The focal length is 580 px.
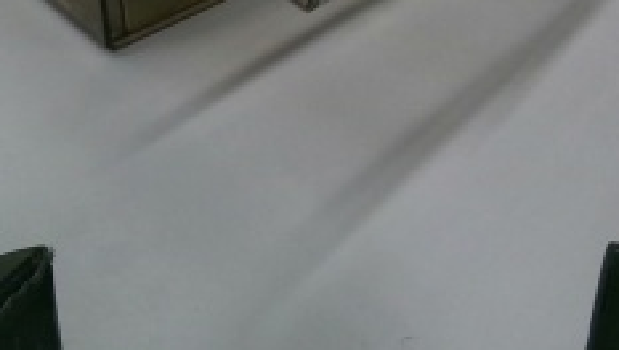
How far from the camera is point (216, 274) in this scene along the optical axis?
0.16 metres

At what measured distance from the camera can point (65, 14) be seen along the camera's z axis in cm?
22.7

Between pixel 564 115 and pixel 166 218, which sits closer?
pixel 166 218

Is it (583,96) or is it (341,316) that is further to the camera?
(583,96)

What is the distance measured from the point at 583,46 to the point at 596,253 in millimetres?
115

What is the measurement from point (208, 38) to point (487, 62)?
115 mm

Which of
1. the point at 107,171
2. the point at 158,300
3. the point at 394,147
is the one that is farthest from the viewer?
the point at 394,147

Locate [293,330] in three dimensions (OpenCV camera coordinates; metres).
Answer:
(-0.005, 0.043, 0.157)

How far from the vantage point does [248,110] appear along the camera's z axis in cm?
20.9

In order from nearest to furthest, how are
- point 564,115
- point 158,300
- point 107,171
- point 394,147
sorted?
point 158,300 < point 107,171 < point 394,147 < point 564,115

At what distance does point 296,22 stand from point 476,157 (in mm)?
94

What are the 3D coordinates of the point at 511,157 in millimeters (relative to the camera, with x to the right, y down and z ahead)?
(72, -6, 216)

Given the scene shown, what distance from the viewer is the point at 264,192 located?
0.19 m

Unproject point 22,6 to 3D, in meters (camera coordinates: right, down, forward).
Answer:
(-0.113, -0.066, 0.226)

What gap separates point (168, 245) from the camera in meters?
0.17

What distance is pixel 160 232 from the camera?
0.17 metres

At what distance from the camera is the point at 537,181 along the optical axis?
8.27 inches

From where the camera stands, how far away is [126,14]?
8.36 inches

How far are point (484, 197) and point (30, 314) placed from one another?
0.16m

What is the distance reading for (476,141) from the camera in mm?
218

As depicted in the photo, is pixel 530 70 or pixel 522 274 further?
pixel 530 70

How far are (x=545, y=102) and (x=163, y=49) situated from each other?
152mm

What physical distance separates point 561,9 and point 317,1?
192 mm
